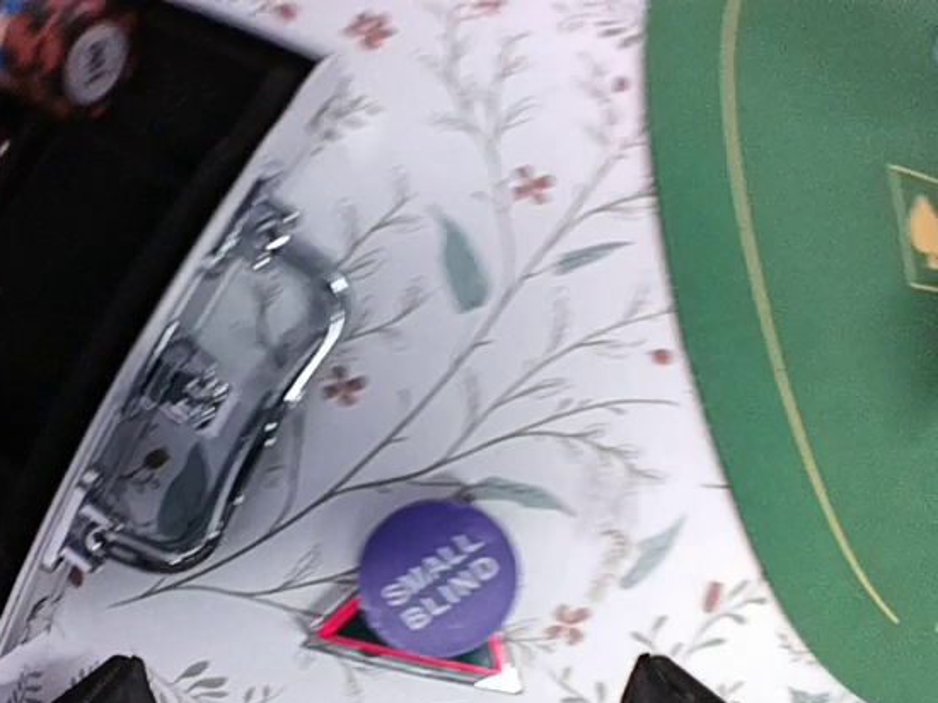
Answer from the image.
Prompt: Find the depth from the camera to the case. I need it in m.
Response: About 0.135 m.

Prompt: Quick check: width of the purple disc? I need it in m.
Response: About 0.044 m.

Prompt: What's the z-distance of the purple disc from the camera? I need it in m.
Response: About 0.155 m.

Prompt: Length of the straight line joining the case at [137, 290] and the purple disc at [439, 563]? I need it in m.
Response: About 0.107 m.

